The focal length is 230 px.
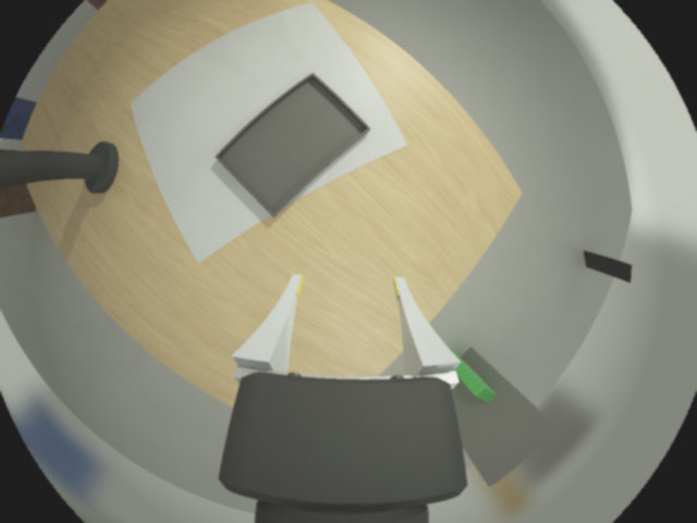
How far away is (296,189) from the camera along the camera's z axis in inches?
11.31

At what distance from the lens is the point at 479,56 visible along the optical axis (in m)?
1.001

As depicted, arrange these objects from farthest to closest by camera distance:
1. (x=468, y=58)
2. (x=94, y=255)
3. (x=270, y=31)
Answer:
(x=468, y=58), (x=94, y=255), (x=270, y=31)

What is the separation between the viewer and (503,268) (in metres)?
1.416

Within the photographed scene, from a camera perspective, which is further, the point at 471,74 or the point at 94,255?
the point at 471,74

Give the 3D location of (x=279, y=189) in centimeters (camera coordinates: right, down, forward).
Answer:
(-9.1, -9.5, 28.3)

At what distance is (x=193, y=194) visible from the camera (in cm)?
26.3

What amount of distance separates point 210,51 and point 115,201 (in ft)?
0.931

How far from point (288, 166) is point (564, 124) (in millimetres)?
2701

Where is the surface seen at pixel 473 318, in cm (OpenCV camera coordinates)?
(89.8, 41.2, 146.3)

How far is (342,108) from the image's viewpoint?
270mm

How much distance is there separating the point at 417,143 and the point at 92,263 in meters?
0.615

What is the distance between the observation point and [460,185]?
0.331 m

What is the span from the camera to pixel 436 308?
376mm

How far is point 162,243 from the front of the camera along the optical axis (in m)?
0.269

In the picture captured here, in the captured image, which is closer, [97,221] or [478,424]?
[97,221]

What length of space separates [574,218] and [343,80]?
2624 millimetres
